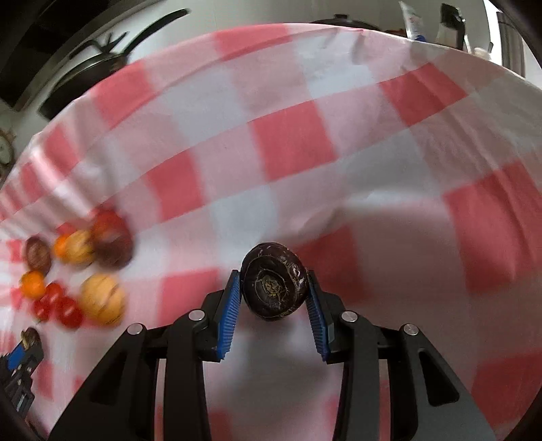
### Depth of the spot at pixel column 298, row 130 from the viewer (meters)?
Approx. 0.151 m.

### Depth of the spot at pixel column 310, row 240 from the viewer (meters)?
Approx. 0.138 m.

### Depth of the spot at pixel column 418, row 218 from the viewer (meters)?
Approx. 0.081 m.

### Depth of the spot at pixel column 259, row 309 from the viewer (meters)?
Approx. 0.101 m.

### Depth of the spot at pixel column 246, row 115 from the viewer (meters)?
Approx. 0.152 m.

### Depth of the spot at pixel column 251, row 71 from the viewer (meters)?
Approx. 0.130 m.

